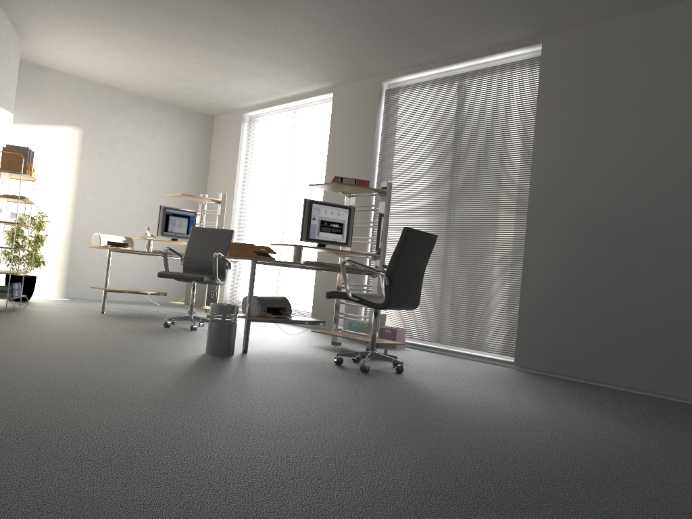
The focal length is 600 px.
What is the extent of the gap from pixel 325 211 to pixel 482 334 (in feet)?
6.18

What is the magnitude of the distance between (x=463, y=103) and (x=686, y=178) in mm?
2316

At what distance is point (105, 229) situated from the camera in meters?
8.36

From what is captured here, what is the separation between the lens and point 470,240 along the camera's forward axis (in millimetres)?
5845

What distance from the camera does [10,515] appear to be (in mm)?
1447

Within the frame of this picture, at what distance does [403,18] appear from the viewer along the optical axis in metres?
5.32

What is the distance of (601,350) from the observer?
476cm

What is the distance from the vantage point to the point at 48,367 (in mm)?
3314

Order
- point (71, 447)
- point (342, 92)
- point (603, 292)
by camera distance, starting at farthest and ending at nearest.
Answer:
point (342, 92) > point (603, 292) > point (71, 447)

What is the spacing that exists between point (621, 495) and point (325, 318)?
5.23 meters

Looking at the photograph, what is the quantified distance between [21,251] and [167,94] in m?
2.88

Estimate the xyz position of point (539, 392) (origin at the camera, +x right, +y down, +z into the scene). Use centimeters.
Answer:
(132, 91, 407)

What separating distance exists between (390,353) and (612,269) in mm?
2039

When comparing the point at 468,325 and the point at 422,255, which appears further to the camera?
the point at 468,325

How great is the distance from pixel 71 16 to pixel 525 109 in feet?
14.9

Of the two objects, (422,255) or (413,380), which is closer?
(413,380)

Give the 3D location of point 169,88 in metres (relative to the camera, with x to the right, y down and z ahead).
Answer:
(-2.39, -2.33, 8.15)

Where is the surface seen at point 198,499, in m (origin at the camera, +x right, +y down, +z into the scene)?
(-0.41, 0.66, 1.65)

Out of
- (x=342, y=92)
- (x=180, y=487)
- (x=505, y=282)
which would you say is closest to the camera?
(x=180, y=487)

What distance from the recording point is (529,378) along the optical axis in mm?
4726

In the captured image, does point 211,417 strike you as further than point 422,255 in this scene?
No

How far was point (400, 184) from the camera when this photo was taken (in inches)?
259

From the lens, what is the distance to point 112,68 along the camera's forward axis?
7537mm
